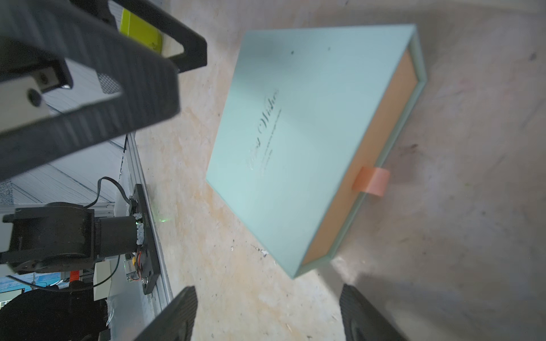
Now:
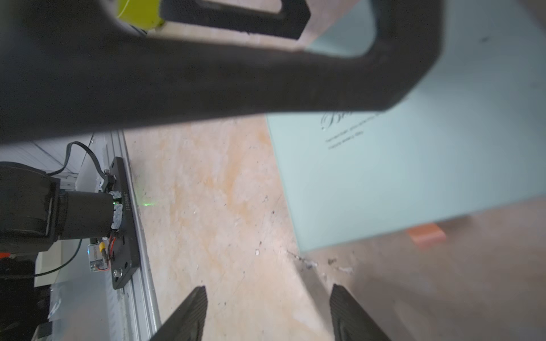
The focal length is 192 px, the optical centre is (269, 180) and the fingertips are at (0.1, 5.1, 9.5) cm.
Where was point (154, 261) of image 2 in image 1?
[169, 267]
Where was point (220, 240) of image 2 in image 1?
[208, 242]
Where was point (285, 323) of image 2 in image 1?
[254, 304]
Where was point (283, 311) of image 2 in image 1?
[252, 295]
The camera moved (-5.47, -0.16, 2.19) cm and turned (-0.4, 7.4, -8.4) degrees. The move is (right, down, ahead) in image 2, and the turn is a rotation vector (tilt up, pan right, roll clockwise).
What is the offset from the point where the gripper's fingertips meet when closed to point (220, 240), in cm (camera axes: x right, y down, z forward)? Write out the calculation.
Match in image 1: (208, 242)
Lens distortion: small
Corrected for the turn = (208, 242) rotated by (0.4, -7.4, 8.4) degrees = (171, 232)
Disparity in x = 171 − 220 = -49 px
Pixels from centre = 171 − 269 = -98 px
Depth = (focal length × move right − pixels from centre × move ahead) ÷ disparity = (192 × (-5.47) − (-98) × 2.19) ÷ (-49) = (-1050.24 − (-214.62)) ÷ (-49) = -835.62 ÷ (-49) = 17.1 cm
Right of the camera ≈ -4.4 cm
Down from the camera ≈ 4.9 cm
Offset = (right, down, depth) − fingertips = (-4.4, 4.9, 17.1) − (0.1, 5.1, 9.5) = (-4.5, -0.2, 7.6) cm
Would the fingertips close on that exact spot? no
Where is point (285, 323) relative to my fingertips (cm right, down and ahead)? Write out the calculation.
Match in image 1: (254, 304)
Lens distortion: small
Corrected for the turn = (254, 304) rotated by (0.4, -7.4, 8.4) degrees = (210, 300)
Disparity in x = 210 − 285 = -75 px
Pixels from centre = 210 − 269 = -59 px
Depth = (focal length × move right − pixels from centre × move ahead) ÷ disparity = (192 × (-5.47) − (-59) × 2.19) ÷ (-75) = (-1050.24 − (-129.21)) ÷ (-75) = -921.03 ÷ (-75) = 12.3 cm
Right of the camera ≈ 1.0 cm
Down from the camera ≈ 8.5 cm
Offset = (right, down, depth) − fingertips = (1.0, 8.5, 12.3) − (0.1, 5.1, 9.5) = (0.9, 3.4, 2.8) cm
Would the fingertips close on that exact spot? no
